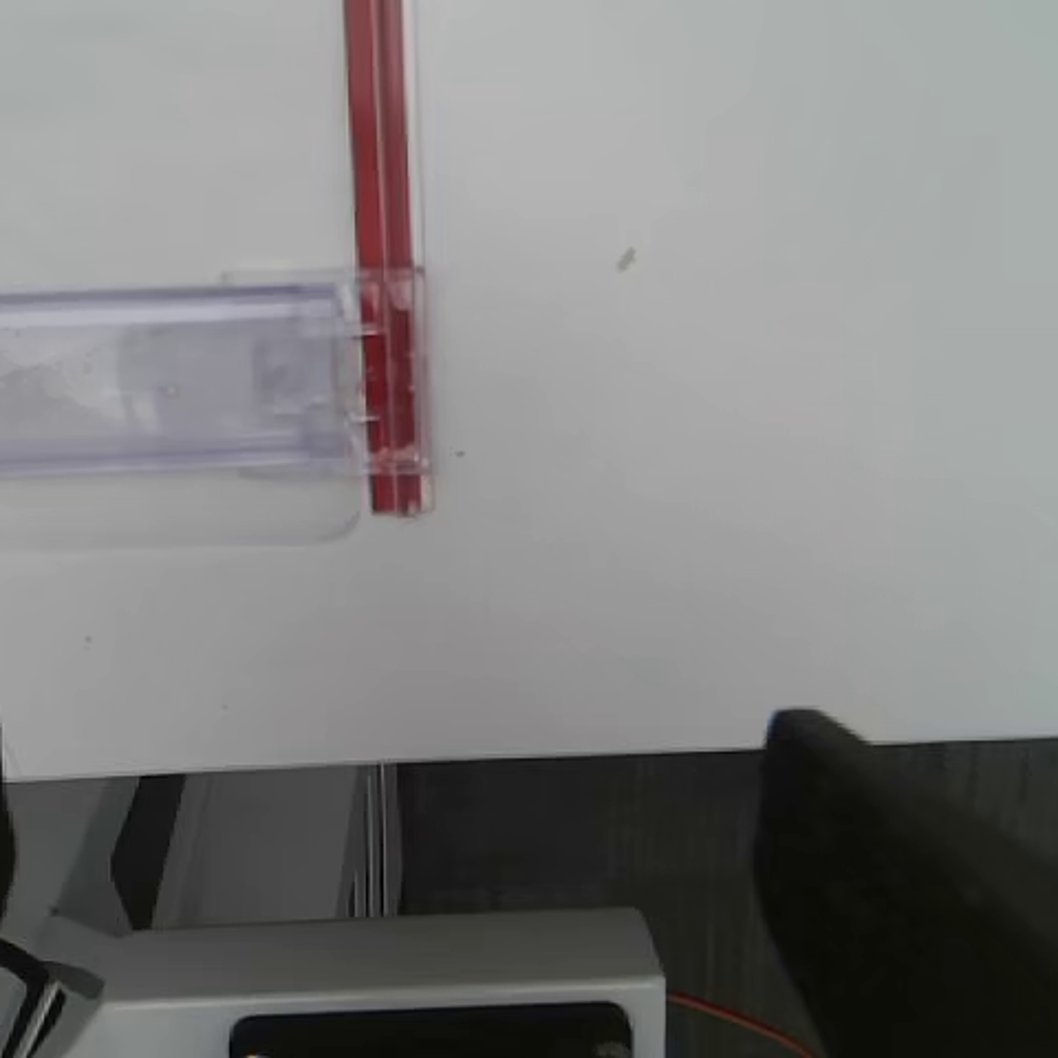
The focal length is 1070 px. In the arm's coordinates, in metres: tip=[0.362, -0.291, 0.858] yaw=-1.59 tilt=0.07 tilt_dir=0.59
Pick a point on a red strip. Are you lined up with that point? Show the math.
Red strip: pixel (391, 380)
Where the gripper would land: (402, 510)
Offset right in the image ≈ -0.002 m
Offset up in the image ≈ 0.026 m
Image right, in the arm's axes = (cos(yaw), sin(yaw)) = (cos(-1.59), sin(-1.59)) = (-0.019, -1.000)
Image up, in the arm's axes = (-sin(yaw), cos(yaw)) = (1.000, -0.019)
Move = offset right × image right + offset up × image up = -0.002 × (-0.019, -1.000) + 0.026 × (1.000, -0.019) = (0.026, 0.002) m
New position = tip + move = (0.362, -0.291) + (0.026, 0.002) = (0.388, -0.289) m
Distance to move = √(0.026² + 0.002²) = 0.026 m
Lined up (within 0.02 m)? 0.026 ≥ 0.02, so no
